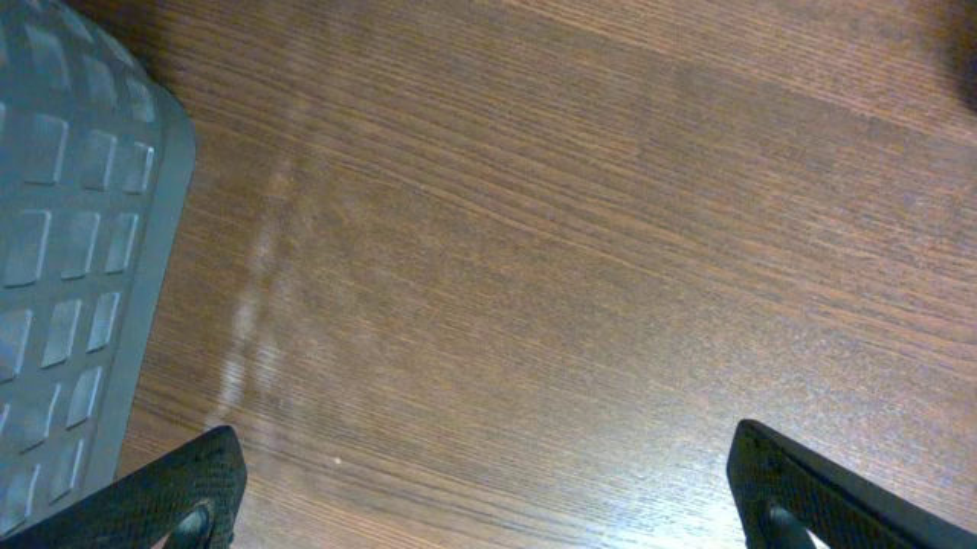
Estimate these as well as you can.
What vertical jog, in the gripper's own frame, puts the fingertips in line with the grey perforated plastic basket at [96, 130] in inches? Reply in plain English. Should be 1.6 inches up.
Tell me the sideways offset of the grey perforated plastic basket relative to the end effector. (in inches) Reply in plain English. 5.8 inches to the left, approximately.
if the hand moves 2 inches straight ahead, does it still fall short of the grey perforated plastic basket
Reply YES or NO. YES.
